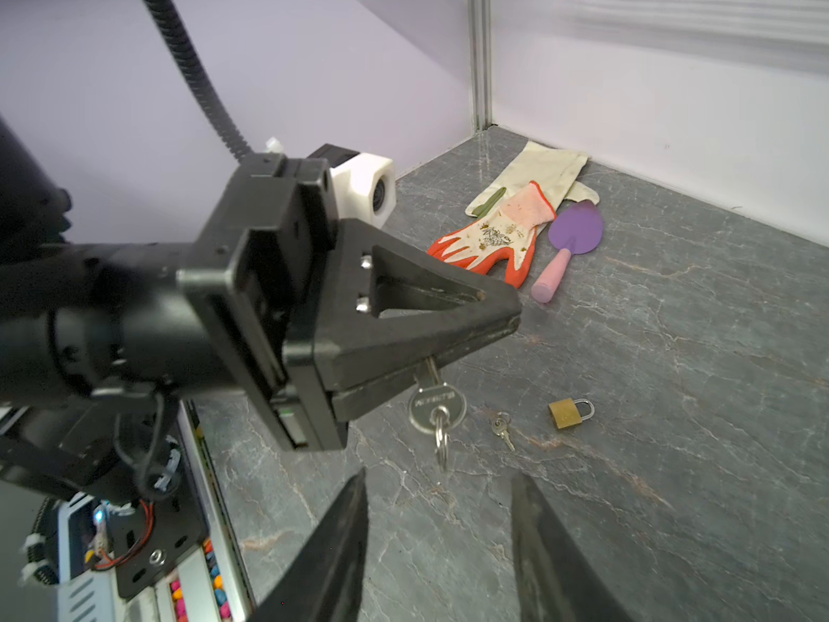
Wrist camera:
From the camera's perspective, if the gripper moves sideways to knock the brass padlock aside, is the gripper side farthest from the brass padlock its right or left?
left
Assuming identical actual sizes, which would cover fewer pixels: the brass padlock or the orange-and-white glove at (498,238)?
the orange-and-white glove
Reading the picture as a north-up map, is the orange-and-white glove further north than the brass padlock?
yes
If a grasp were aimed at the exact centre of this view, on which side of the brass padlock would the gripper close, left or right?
left
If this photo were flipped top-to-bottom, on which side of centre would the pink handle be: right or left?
right
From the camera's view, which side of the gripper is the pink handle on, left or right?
right
